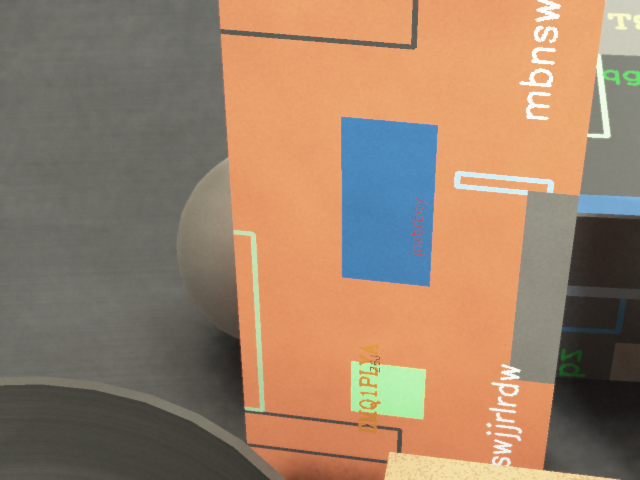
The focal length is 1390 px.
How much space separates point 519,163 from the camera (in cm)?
32.8

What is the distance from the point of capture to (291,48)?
31.9cm

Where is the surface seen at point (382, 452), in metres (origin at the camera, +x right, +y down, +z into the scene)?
(0.018, 0.061, 0.398)

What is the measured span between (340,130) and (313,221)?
1.15 inches

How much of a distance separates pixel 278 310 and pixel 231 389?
0.304 feet

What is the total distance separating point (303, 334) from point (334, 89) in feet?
0.260

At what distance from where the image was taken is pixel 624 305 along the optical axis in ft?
1.430

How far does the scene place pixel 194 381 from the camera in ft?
1.507

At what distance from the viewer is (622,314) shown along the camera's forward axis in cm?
43.8

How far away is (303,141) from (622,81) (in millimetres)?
176

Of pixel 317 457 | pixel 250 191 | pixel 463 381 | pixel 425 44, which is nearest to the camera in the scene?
pixel 425 44

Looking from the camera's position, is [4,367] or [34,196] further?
[34,196]

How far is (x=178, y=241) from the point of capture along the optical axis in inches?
17.81

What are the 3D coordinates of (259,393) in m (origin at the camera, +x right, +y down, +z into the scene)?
(-0.017, 0.043, 0.392)

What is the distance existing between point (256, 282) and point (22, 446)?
0.253 feet

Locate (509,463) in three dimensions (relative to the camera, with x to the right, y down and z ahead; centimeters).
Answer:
(5.3, 6.3, 39.2)

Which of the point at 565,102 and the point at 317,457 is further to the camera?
the point at 317,457

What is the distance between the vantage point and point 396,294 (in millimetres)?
360

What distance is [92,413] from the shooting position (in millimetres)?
366

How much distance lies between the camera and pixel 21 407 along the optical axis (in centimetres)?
36.8

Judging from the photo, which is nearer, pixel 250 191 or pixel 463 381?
pixel 250 191

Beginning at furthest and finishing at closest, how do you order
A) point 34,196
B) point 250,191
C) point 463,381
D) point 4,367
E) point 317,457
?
point 34,196 > point 4,367 > point 317,457 > point 463,381 > point 250,191

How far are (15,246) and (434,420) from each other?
199mm
